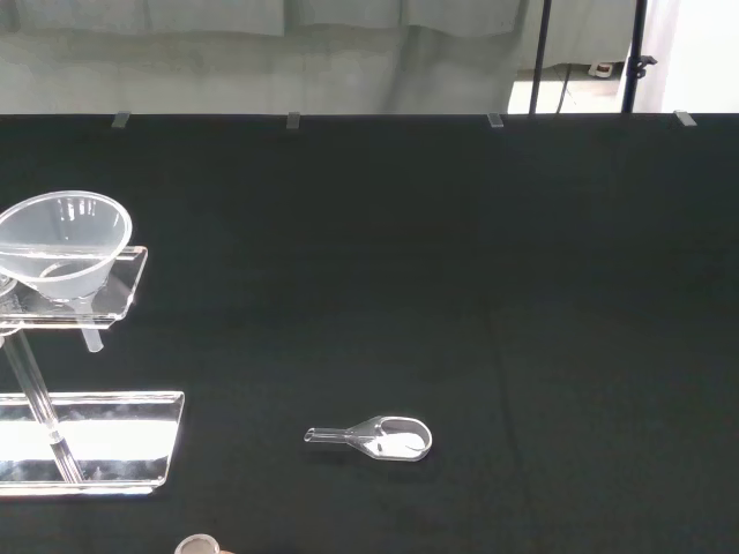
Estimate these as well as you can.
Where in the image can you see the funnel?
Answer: (64, 239)
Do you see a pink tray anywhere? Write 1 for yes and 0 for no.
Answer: 0
